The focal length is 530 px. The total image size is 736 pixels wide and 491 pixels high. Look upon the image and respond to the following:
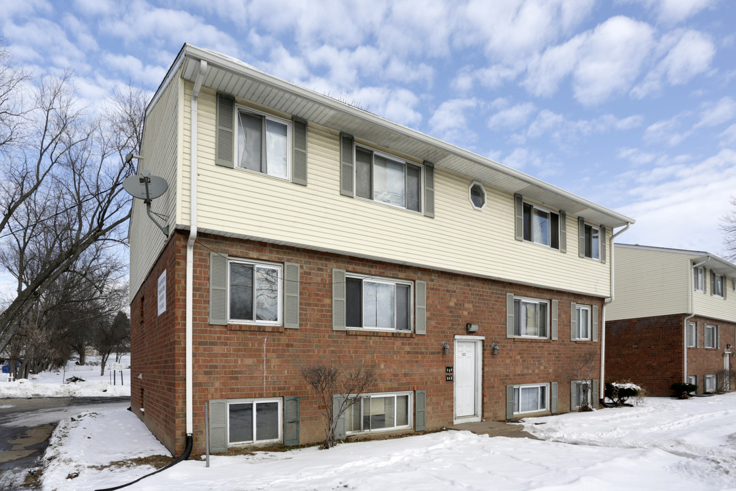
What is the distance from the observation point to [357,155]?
10344 mm

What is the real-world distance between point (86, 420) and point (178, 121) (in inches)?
299

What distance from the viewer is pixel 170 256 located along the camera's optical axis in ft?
27.5

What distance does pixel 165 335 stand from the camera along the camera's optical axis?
863 cm

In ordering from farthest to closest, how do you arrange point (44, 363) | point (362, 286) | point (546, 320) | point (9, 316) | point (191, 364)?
1. point (44, 363)
2. point (9, 316)
3. point (546, 320)
4. point (362, 286)
5. point (191, 364)

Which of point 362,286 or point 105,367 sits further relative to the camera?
point 105,367

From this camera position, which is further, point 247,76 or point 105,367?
point 105,367

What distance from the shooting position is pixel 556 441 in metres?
9.78

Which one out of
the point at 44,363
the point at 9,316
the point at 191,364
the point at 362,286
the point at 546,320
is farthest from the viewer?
the point at 44,363

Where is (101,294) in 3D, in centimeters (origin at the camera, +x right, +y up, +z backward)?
(-1631, -303, -3247)

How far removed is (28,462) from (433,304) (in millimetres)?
7609

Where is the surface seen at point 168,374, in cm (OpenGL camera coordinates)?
(-311, -200, -826)

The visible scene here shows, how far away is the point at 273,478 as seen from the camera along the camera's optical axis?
650cm

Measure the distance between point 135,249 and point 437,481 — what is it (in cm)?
1236

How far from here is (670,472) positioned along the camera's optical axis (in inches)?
283

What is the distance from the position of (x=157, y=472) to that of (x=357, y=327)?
439cm

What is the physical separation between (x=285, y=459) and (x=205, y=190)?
13.7ft

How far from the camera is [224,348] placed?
8.23 m

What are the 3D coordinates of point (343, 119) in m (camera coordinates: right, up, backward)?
(-0.44, 2.27, -9.55)

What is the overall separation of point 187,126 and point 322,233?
285 centimetres

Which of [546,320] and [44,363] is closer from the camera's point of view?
[546,320]

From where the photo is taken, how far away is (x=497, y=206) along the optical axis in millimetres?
13039

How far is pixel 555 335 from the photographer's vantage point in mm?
14664
